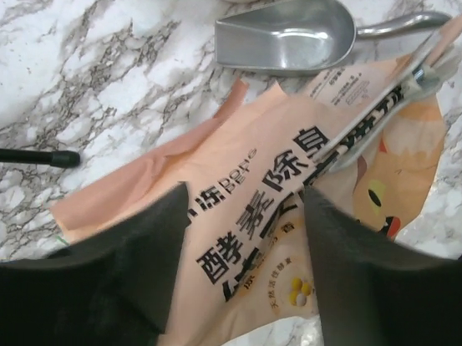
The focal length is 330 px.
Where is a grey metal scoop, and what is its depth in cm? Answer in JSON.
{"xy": [302, 36], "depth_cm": 35.4}
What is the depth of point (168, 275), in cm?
11.3
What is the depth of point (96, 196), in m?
0.181
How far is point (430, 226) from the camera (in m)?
0.307
